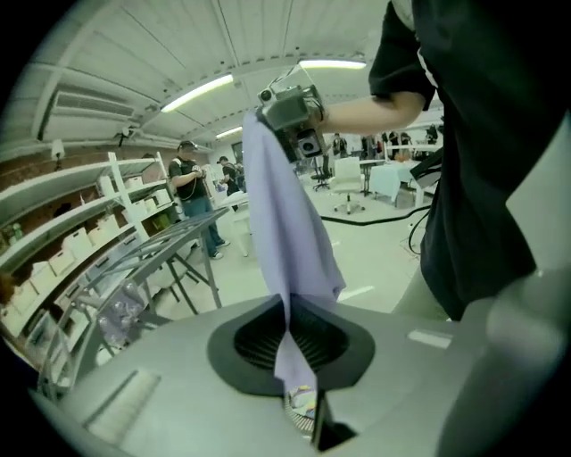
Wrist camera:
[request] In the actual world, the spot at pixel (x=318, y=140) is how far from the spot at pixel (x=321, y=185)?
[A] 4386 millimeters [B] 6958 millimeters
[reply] A
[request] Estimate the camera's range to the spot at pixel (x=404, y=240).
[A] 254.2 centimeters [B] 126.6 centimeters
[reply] B
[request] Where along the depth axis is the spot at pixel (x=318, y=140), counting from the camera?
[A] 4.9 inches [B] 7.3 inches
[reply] B
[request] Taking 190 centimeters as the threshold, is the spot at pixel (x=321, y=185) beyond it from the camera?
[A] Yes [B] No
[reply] A
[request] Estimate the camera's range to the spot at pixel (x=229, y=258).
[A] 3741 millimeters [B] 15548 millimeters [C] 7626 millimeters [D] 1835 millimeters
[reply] D
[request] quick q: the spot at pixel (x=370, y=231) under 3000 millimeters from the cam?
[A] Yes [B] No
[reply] A
